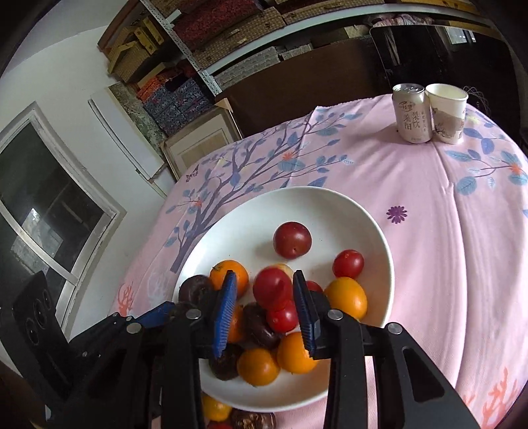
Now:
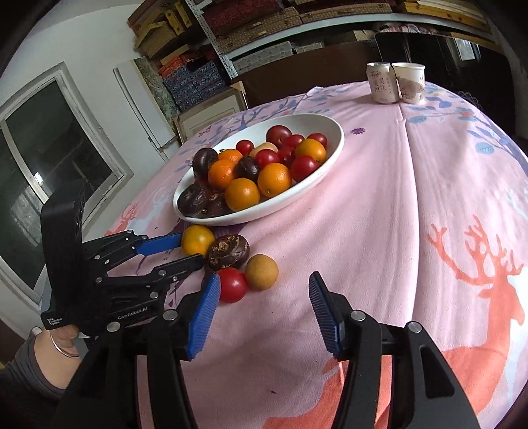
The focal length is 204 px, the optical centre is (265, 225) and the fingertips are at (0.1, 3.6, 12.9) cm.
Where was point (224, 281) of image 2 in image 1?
out of view
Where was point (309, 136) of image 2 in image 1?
[339, 260]
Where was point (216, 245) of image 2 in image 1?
[240, 421]
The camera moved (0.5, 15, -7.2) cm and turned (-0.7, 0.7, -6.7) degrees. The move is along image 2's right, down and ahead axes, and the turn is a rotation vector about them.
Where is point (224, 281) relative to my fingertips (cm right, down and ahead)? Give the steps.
Match in image 1: out of view, so can't triangulate
Depth by eye ≈ 15.1 cm
Right of the camera ≈ -3.2 cm
Down from the camera ≈ 4.4 cm
Offset = (right, down, depth) - fingertips = (-3.2, 4.4, 15.1) - (0.1, 3.6, 12.9) = (-3.3, 0.8, 2.2) cm
Between the fingers? no
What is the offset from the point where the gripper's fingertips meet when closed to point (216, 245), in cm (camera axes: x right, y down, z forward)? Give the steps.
Match in image 1: (240, 421)
Lens distortion: too large to triangulate
Depth by eye ≈ 19.1 cm
Right of the camera ≈ -4.7 cm
Down from the camera ≈ 2.0 cm
Offset = (right, down, depth) - fingertips = (-4.7, 2.0, 19.1) - (0.1, 3.6, 12.9) = (-4.8, -1.6, 6.2) cm
Between the fingers? no
